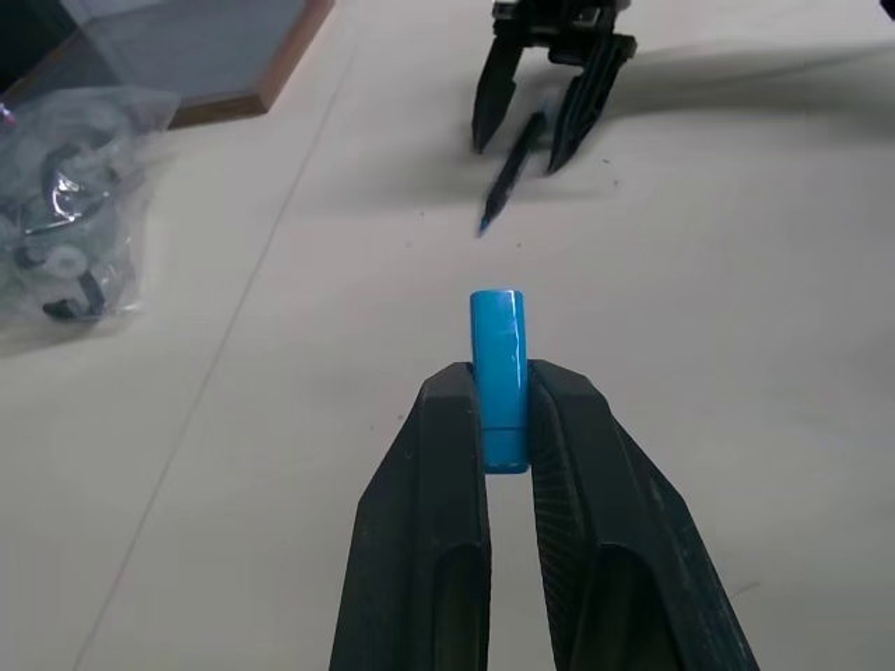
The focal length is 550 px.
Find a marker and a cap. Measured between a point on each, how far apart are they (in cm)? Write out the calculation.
Marker: pixel (509, 167), depth ≈ 33.1 cm
Cap: pixel (498, 366), depth ≈ 9.6 cm
Offset across the image ≈ 11.1 cm
Depth offset = 33.1 - 9.6 = 23.5 cm
Straight-line distance = √(offset across the image² + depth offset²) = √(11.1² + 23.5²) = 26.0 cm
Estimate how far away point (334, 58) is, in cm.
51.4
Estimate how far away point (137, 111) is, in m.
0.421
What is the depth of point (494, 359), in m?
0.096
